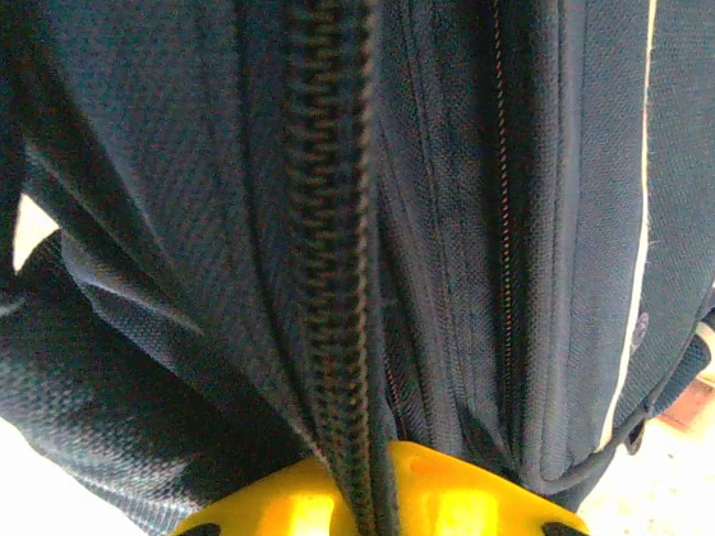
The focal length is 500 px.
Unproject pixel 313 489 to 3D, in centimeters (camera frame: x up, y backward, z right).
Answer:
(-3.2, -7.2, -0.6)

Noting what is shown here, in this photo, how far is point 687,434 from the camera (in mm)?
374

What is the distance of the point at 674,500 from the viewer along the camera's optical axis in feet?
2.216

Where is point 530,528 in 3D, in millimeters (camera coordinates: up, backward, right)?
(-32, -60, 21)

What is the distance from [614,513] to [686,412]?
30.1 centimetres

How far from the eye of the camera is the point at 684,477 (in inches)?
26.94

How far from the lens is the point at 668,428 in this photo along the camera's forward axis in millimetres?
384

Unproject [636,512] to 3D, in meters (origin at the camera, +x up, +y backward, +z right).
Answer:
(-0.340, -0.671, 0.389)

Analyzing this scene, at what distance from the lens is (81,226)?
0.076 meters

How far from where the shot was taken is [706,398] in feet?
1.274

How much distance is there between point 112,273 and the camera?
0.077 metres

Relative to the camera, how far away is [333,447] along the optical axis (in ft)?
0.234

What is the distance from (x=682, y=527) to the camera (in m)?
0.655
